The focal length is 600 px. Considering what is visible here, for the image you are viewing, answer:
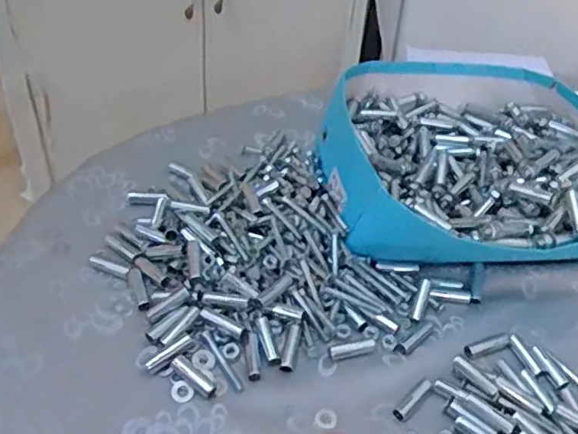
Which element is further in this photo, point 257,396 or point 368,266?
point 368,266

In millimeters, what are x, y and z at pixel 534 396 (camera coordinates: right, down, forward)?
(190, 139, 462)

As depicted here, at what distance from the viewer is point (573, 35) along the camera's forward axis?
93.9 cm

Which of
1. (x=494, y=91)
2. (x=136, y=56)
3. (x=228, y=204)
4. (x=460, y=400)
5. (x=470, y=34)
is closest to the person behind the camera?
(x=460, y=400)

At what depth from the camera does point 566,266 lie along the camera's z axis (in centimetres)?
57.3

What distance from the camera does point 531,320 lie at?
1.735 feet

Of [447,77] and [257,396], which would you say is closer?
[257,396]

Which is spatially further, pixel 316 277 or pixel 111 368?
pixel 316 277

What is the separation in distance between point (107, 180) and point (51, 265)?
0.357 ft

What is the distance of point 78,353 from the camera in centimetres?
48.9

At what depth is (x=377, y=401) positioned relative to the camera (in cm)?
46.5

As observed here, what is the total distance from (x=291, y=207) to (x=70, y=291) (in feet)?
0.68

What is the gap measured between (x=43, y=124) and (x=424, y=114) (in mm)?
974

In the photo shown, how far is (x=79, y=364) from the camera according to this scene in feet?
1.58

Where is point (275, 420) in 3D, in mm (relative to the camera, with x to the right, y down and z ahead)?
(-10, 150, 447)

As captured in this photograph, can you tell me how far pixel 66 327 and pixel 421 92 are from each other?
1.473ft

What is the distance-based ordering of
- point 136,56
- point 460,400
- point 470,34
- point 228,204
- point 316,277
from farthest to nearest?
point 136,56 → point 470,34 → point 228,204 → point 316,277 → point 460,400

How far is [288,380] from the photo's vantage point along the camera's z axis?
18.59 inches

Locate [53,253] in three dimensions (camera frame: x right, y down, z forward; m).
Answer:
(-0.213, 0.033, 0.558)

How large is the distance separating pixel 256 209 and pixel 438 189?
0.18m

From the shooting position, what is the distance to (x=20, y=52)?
1.30 m

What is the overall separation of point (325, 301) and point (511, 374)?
16.1cm

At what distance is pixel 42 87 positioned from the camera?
4.184 feet
